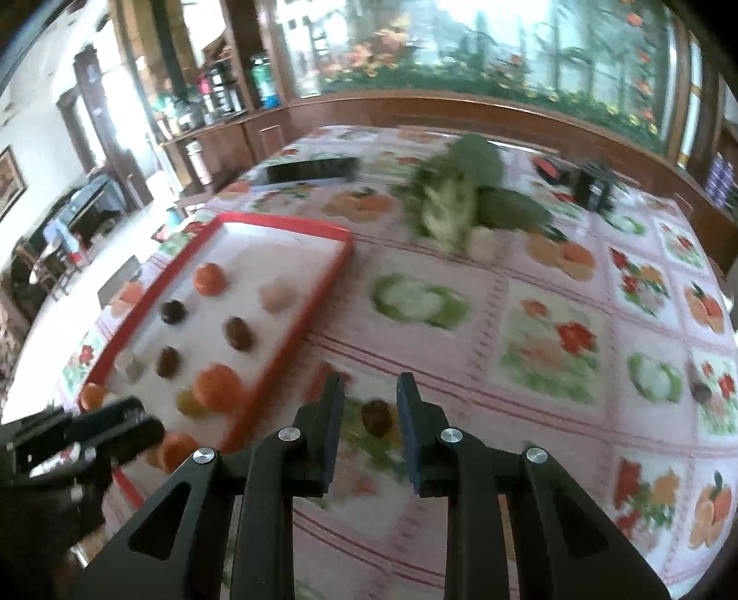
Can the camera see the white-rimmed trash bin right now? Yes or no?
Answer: no
Where in the image can you see any leafy greens? If something is missing from the image, reply 'not visible'.
Answer: x=456, y=184
Let me know the depth of the surface at x=291, y=132. Roughly is fine.
Answer: about 1212 mm
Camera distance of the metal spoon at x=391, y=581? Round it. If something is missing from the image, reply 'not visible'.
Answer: not visible
